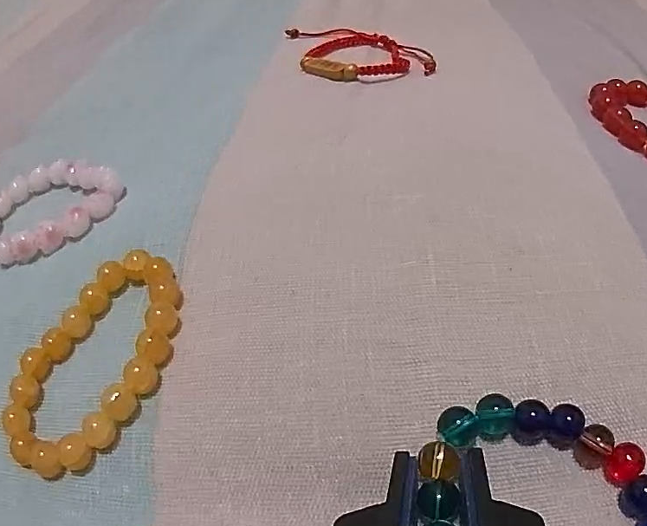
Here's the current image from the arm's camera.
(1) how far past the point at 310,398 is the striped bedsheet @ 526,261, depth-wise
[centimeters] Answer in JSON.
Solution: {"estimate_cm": 2.3}
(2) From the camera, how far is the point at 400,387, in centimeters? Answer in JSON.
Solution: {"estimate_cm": 13.2}
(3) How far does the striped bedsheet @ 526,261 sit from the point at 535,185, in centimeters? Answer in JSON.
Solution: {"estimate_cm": 4.2}
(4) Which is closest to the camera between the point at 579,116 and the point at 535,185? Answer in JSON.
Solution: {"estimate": "point at 535,185"}
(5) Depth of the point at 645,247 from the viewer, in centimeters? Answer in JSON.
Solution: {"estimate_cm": 15.6}
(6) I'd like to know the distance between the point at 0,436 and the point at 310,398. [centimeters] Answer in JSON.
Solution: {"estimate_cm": 10.1}
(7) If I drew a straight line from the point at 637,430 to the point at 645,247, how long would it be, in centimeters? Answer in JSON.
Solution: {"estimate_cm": 7.2}
